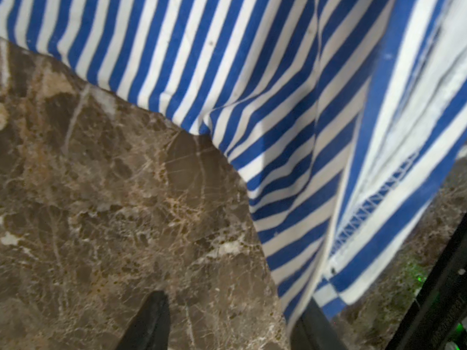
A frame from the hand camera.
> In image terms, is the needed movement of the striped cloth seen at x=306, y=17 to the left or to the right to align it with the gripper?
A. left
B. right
A
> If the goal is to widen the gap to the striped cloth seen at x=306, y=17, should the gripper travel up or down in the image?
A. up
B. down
B
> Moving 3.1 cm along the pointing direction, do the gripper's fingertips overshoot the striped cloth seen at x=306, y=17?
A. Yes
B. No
B
